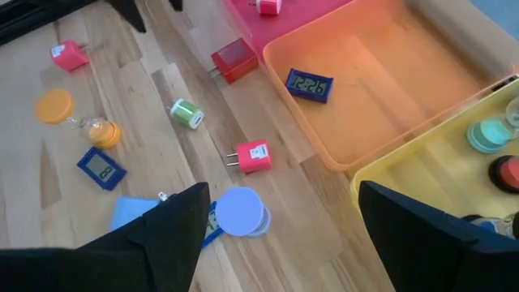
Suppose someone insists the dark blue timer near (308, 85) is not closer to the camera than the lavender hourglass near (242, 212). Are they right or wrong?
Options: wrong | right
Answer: right
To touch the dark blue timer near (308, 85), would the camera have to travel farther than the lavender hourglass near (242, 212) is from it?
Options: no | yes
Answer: yes
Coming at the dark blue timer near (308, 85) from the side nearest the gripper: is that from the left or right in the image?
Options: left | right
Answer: left
